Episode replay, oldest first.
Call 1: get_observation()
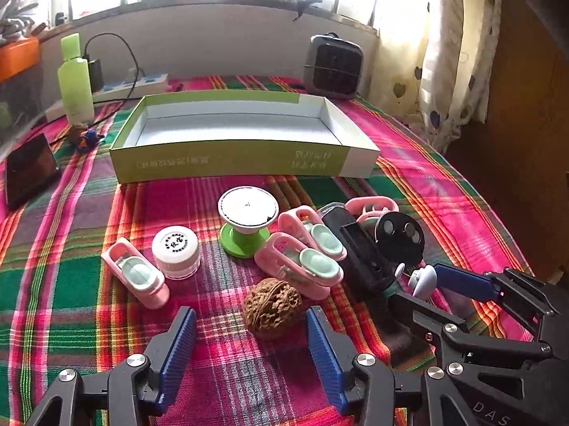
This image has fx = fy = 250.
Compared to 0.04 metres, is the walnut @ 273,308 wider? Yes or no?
No
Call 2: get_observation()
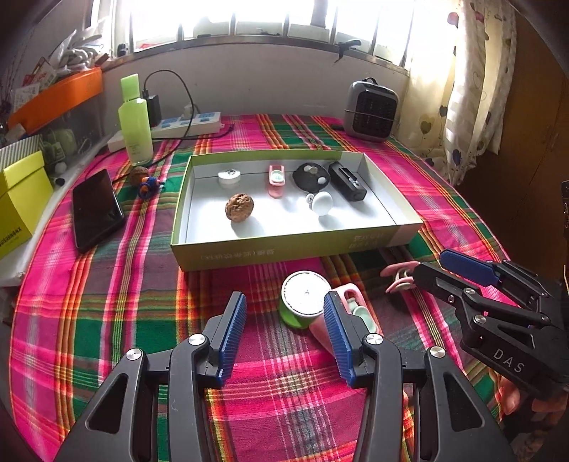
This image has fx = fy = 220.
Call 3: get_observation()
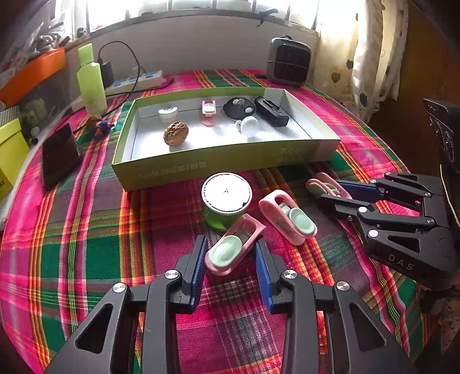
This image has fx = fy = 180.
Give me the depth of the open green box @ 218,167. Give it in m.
0.159 metres
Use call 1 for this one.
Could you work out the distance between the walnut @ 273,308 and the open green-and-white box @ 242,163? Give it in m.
0.130 metres
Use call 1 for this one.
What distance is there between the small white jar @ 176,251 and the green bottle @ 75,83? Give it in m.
0.332 metres
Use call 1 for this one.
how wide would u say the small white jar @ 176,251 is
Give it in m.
0.026 metres
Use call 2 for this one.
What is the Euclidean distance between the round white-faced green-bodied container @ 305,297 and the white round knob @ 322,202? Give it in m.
0.117 metres
